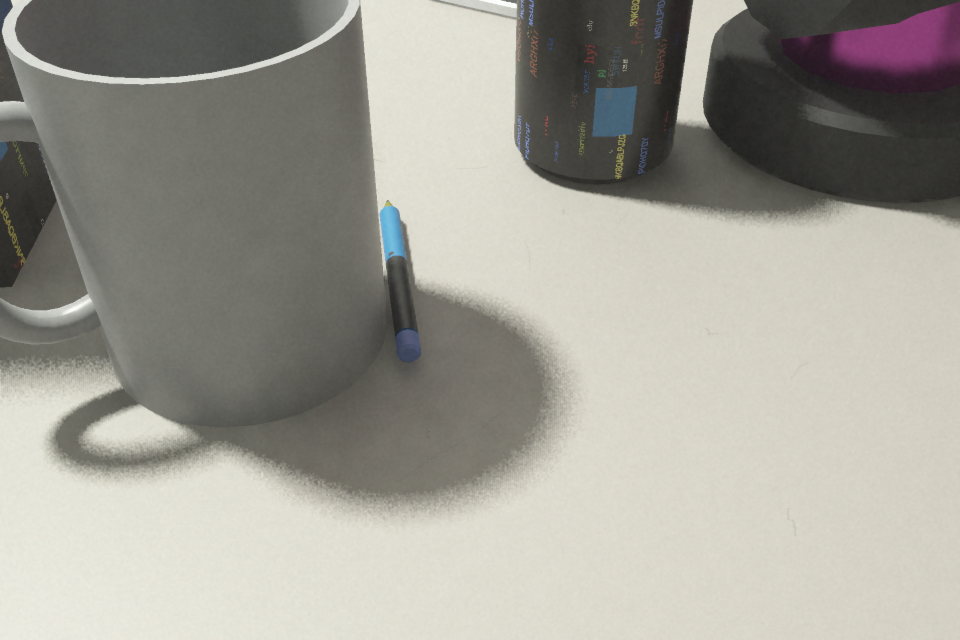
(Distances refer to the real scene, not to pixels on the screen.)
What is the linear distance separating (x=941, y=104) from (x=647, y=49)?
0.119 meters

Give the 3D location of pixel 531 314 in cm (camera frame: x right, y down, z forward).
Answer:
(1.8, -0.2, 33.4)

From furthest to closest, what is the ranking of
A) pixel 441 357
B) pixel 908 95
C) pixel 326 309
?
pixel 908 95 → pixel 441 357 → pixel 326 309

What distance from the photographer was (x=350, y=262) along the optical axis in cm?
28.2

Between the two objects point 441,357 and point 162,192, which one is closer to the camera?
point 162,192

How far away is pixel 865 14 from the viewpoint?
0.351 m

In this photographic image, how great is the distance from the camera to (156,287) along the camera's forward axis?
0.261 m

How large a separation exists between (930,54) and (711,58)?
3.47 inches

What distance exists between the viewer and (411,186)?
39.7 centimetres

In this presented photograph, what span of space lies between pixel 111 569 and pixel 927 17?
335 millimetres

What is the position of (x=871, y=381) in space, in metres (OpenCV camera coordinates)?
(0.124, 0.019, 0.308)

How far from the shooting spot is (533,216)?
1.247 feet

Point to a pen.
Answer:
(399,285)

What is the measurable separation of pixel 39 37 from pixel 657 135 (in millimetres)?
225

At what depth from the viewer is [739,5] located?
1.769 feet

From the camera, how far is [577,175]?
1.278 feet

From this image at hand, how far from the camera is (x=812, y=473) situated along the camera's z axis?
279mm

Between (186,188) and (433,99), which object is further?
(433,99)
